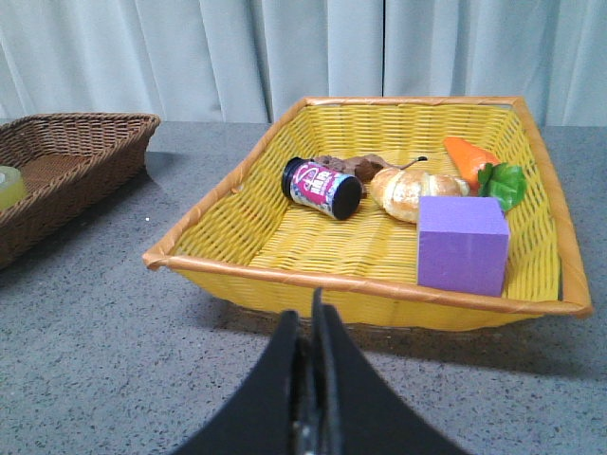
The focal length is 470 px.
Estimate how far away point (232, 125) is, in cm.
80.8
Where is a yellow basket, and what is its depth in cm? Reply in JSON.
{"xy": [256, 248], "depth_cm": 44.1}
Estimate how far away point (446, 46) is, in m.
0.68
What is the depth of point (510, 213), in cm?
43.0
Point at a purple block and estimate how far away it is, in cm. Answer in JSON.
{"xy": [462, 231], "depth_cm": 33.0}
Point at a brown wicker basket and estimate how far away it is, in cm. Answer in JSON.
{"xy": [58, 158], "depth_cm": 69.5}
